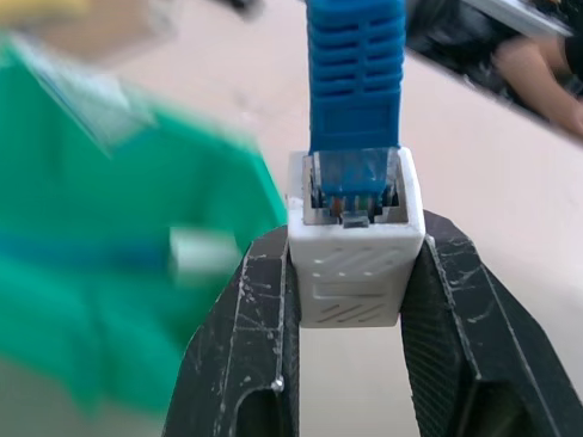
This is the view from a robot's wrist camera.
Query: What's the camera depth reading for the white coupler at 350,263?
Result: About 78 millimetres.
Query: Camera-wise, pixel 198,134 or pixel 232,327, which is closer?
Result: Pixel 232,327.
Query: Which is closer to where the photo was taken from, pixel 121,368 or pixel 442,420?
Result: Pixel 442,420.
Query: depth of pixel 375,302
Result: About 86 millimetres.
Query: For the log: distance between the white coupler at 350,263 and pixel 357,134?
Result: About 21 millimetres.
